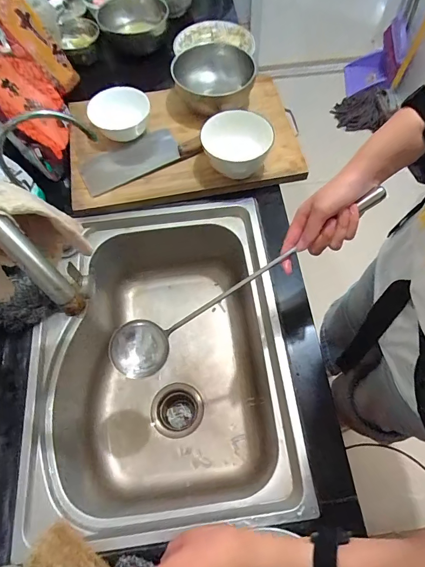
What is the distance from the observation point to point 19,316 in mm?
581

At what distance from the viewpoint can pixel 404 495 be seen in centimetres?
119.6

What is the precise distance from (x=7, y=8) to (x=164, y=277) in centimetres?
64.4

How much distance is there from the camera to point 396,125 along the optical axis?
0.40m

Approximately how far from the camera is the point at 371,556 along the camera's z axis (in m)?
0.28

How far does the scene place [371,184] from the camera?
41.8 centimetres

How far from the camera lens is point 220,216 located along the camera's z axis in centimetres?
70.8

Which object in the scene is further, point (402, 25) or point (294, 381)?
point (402, 25)

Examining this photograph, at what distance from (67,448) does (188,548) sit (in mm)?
393

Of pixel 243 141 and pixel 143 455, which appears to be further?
pixel 243 141

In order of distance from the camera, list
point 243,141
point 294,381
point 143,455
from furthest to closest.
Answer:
point 243,141, point 143,455, point 294,381

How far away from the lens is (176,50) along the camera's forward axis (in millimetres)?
962

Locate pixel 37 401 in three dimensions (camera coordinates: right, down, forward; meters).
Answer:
(-0.277, 0.188, 0.564)

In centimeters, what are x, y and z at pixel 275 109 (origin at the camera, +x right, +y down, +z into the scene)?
(14.5, -39.3, 81.0)

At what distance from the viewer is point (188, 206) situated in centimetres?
70.7

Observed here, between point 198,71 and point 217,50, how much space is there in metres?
0.06

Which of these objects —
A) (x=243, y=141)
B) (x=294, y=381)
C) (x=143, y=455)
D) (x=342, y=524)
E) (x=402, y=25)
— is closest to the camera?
(x=342, y=524)

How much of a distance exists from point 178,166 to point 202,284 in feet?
0.87

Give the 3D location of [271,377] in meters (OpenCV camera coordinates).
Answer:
(0.096, 0.151, 0.556)

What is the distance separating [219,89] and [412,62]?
1.30 metres

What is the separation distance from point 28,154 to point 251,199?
0.46 metres

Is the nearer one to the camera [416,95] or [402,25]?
[416,95]

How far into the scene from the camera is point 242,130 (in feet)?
2.37
